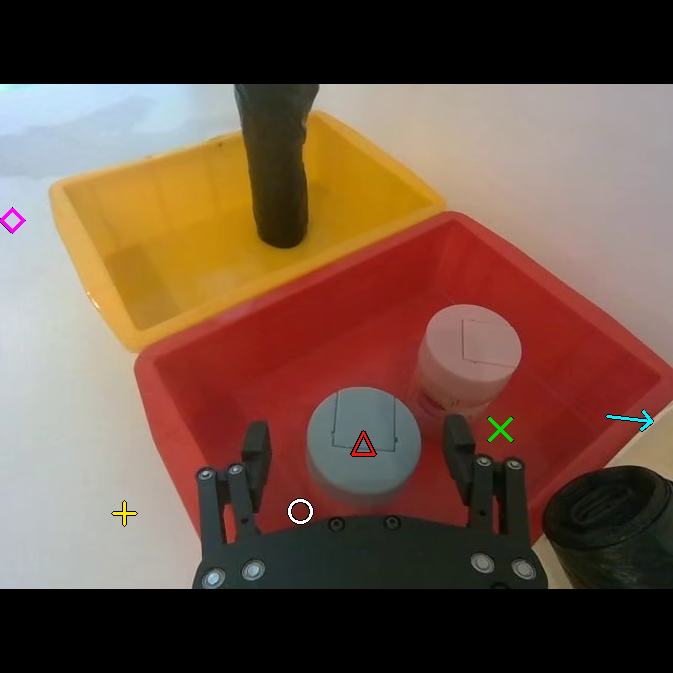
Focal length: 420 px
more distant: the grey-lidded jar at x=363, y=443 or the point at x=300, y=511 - the point at x=300, y=511
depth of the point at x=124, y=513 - 23 cm
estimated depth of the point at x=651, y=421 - 20 cm
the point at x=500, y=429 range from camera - 27 cm
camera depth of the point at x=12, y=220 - 38 cm
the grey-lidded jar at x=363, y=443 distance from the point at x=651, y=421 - 14 cm
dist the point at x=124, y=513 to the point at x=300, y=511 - 10 cm
